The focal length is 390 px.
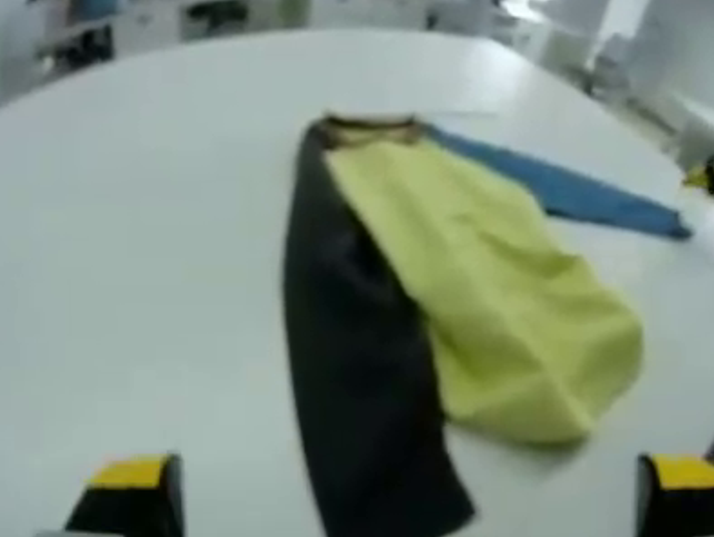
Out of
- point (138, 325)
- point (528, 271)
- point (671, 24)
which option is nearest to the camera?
point (138, 325)

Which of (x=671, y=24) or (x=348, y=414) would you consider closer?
(x=348, y=414)

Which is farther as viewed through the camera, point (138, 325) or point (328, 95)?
point (328, 95)

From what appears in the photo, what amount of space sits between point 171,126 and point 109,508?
1.770 ft

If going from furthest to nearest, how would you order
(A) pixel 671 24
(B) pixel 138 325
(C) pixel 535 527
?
(A) pixel 671 24, (B) pixel 138 325, (C) pixel 535 527

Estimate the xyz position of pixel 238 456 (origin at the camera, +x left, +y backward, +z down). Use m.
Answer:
(0.077, -0.212, 0.113)

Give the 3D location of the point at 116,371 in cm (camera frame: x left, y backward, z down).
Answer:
(18.2, -24.1, 7.1)

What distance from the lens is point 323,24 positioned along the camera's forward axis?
6.534ft

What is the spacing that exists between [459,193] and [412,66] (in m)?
0.482

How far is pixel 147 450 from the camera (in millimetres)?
205

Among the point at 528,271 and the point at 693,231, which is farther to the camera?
the point at 693,231

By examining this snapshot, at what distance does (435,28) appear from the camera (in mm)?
2259

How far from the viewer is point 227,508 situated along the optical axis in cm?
18.8

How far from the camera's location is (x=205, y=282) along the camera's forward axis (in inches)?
11.96

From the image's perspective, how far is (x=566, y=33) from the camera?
273.5 cm

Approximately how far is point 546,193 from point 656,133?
156.80 inches

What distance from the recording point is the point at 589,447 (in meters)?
0.222

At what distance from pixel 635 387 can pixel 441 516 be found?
0.206 m

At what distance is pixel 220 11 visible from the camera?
3705 mm

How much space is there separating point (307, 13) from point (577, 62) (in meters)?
2.754

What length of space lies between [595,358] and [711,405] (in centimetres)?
16.8

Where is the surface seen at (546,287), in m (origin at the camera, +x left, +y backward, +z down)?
(-0.167, -0.314, 0.015)

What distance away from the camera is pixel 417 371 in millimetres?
245
